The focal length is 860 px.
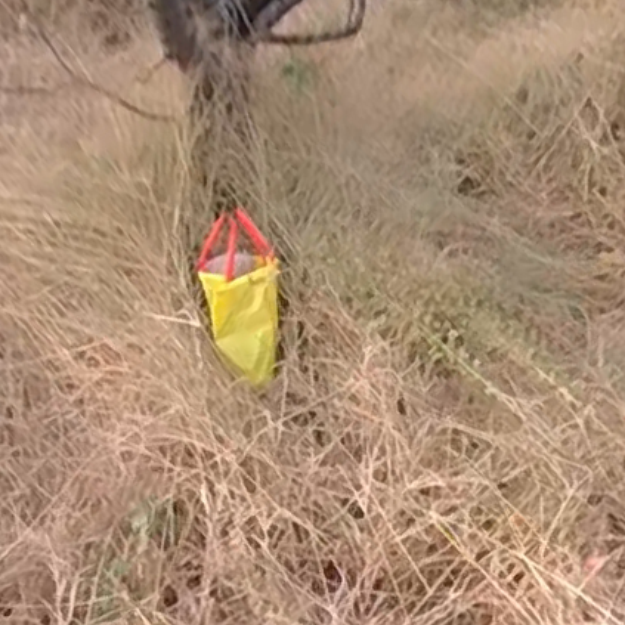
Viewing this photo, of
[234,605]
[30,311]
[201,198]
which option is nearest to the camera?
[234,605]

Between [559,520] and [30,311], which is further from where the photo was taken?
[30,311]

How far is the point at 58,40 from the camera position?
2309 mm

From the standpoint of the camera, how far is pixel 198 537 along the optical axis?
1156 mm

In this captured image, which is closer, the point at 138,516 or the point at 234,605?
the point at 234,605

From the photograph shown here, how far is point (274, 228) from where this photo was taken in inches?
69.47

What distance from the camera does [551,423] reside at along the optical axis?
1.312 metres

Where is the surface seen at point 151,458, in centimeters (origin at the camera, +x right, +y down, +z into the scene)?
(-23.0, 20.9, 121.6)

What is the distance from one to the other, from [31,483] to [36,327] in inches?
15.00

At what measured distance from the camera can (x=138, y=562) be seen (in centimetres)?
107.1

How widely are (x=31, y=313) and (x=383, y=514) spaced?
0.785m

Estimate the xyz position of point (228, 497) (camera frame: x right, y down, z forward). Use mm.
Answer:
(-116, 255, 1175)

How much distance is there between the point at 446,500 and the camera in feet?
3.859

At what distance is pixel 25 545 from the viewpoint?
112.2cm

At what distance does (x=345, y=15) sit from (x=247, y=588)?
1.502 metres

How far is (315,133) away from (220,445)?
2.874 feet

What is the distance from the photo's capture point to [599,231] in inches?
78.73

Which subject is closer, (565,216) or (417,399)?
(417,399)

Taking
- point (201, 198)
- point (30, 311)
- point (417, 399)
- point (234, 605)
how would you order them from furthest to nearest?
point (201, 198)
point (30, 311)
point (417, 399)
point (234, 605)

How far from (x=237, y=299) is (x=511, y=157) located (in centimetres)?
90.7

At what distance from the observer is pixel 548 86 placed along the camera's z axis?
7.643 feet

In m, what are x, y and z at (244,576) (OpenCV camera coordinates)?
(-0.084, 0.327, 1.045)

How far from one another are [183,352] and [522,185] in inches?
42.50
